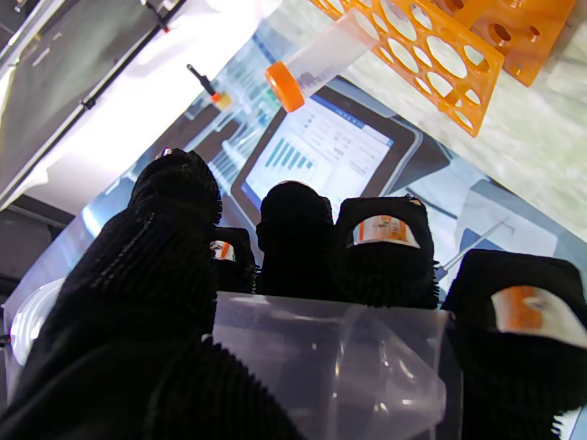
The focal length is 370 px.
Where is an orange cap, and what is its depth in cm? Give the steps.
Location: (280, 79)
Opposite edges: (272, 65), (298, 108)
Apparent size = √((298 - 272)² + (108 - 65)²) = 50 px
True size ≈ 3.3 cm
Distance from the camera = focal length · true size / apparent size = 370 · 3.3 / 50 = 24.4 cm
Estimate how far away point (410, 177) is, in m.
0.691
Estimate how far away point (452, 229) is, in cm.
61.3
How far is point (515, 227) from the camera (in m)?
0.563
